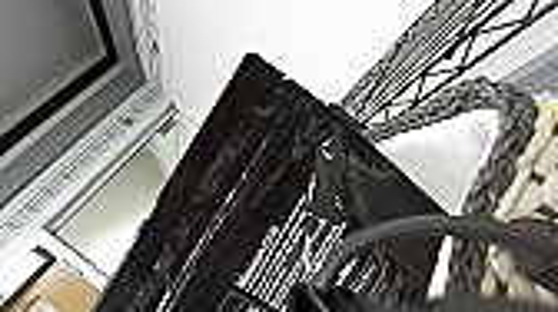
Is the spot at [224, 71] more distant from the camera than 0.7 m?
yes

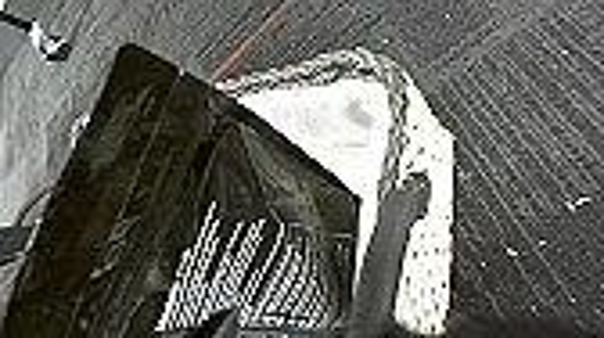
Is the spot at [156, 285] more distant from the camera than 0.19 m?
no

